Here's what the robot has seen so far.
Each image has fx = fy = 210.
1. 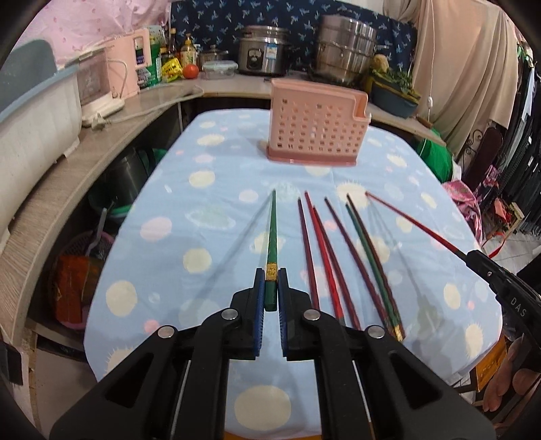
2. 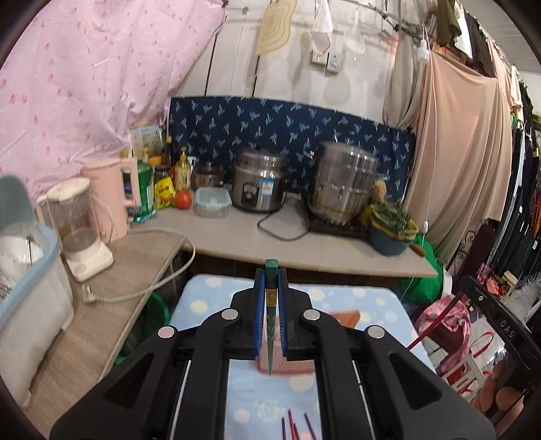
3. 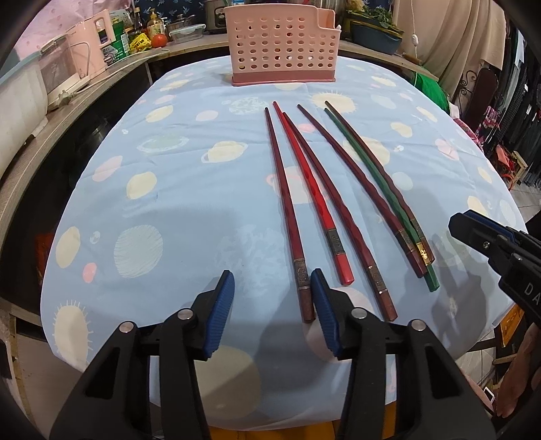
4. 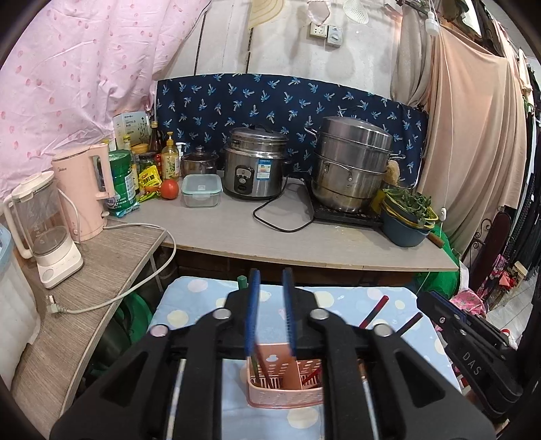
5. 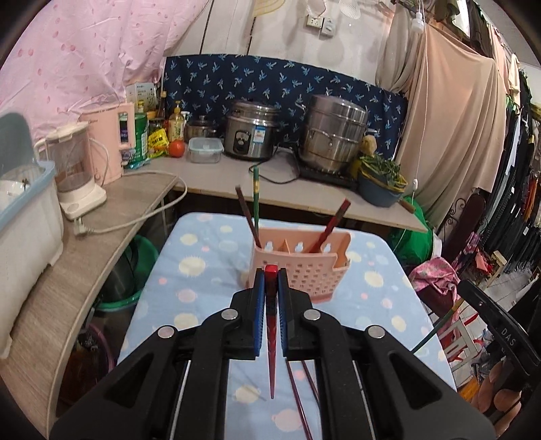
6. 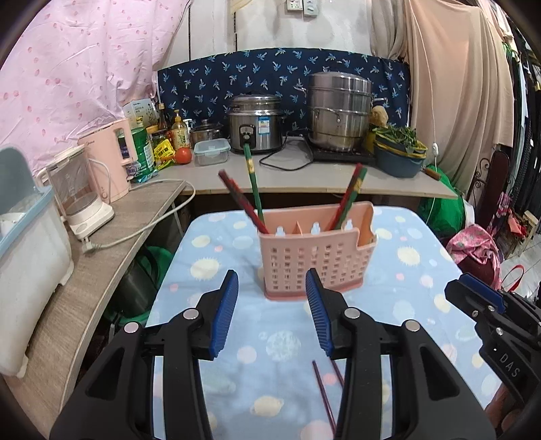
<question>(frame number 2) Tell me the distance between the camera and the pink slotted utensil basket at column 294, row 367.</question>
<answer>33.2 cm.</answer>
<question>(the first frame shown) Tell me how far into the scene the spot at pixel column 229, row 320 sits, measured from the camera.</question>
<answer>6.8 cm.</answer>
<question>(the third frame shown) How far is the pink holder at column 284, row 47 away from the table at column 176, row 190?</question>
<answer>27.4 cm.</answer>
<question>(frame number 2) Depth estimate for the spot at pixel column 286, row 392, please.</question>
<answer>30.7 cm.</answer>
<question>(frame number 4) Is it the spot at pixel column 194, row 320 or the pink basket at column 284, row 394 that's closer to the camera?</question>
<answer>The pink basket at column 284, row 394.</answer>
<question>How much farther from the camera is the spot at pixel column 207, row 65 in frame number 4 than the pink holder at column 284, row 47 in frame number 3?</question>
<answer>60.6 cm.</answer>
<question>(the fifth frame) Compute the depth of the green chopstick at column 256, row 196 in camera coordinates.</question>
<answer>33.1 cm.</answer>
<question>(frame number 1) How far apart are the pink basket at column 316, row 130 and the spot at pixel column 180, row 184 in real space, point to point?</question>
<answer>25.0 cm.</answer>
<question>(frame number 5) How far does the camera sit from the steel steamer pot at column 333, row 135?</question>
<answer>75.4 cm.</answer>
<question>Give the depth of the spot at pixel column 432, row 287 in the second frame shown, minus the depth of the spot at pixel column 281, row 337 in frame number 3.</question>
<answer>70.9 cm.</answer>
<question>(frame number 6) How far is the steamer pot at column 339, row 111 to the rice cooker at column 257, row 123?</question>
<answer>33.5 cm.</answer>
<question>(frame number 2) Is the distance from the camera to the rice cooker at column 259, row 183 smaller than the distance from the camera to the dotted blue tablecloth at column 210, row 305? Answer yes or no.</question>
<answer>No.</answer>
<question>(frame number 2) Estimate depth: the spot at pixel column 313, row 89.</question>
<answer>101.9 cm.</answer>
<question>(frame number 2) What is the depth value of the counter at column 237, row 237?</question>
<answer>73.7 cm.</answer>
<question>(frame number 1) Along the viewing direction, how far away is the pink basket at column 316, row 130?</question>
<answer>33.3 cm.</answer>
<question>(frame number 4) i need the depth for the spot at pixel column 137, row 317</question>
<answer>52.1 cm.</answer>
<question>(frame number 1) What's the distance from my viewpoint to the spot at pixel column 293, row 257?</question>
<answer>24.9 cm.</answer>
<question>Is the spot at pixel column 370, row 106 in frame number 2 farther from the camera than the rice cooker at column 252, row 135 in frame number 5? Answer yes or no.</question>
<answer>Yes.</answer>
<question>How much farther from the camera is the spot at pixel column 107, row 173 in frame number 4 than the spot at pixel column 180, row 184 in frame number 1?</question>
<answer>9.7 cm.</answer>
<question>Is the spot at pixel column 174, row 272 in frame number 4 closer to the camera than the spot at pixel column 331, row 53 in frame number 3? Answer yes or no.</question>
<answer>No.</answer>
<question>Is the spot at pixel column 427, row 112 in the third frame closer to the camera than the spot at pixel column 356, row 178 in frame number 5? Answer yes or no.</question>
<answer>Yes.</answer>
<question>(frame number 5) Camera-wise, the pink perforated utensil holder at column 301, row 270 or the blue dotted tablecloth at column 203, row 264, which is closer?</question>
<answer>The pink perforated utensil holder.</answer>
